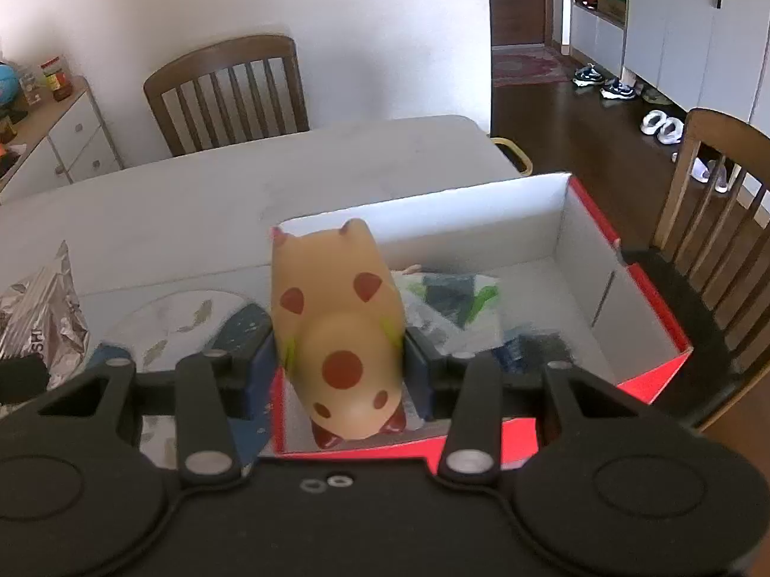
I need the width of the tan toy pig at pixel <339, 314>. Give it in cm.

About 3.9 cm

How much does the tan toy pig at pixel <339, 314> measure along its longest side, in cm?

About 6.8 cm

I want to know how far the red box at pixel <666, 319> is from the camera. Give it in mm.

About 248 mm

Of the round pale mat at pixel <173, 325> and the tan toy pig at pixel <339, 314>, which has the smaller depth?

The tan toy pig

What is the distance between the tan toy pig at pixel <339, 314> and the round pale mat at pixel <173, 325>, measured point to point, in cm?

About 39.1 cm

